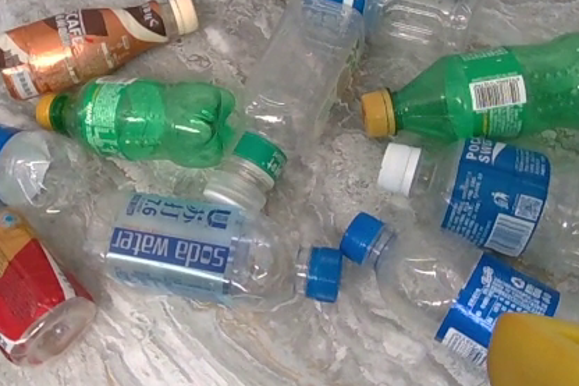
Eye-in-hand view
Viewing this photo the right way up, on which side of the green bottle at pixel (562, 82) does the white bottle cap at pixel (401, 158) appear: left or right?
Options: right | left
left
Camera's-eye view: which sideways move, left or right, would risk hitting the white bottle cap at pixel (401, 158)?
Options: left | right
right
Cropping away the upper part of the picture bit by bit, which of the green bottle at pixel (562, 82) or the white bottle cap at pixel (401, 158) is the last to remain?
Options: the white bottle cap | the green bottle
the white bottle cap
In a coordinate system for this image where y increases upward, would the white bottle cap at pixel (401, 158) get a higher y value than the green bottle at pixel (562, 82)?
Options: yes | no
no
